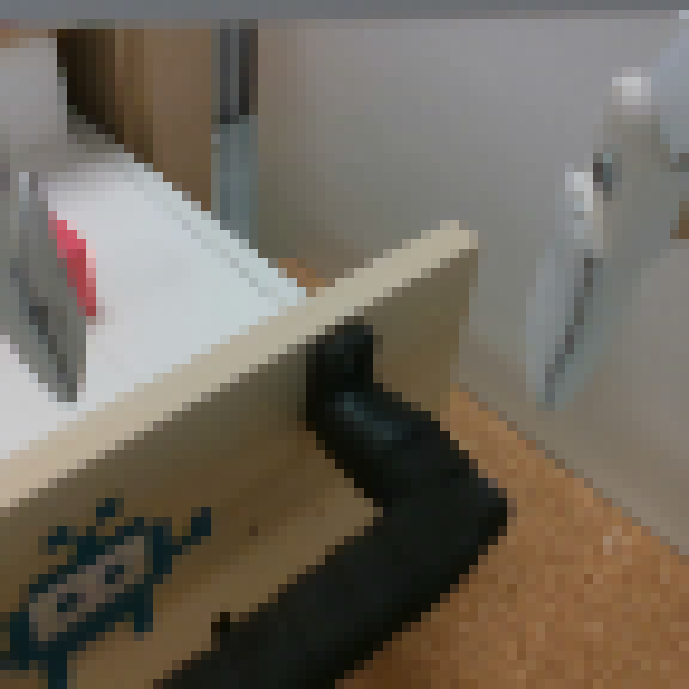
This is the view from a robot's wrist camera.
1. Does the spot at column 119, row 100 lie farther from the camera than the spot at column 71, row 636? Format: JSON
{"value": true}
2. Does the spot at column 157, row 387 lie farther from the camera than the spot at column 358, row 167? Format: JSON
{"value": false}
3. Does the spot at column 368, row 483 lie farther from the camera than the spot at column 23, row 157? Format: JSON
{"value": false}
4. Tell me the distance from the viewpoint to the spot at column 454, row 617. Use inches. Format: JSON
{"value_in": 18.2}
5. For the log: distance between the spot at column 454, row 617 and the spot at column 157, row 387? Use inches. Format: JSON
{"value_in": 8.7}
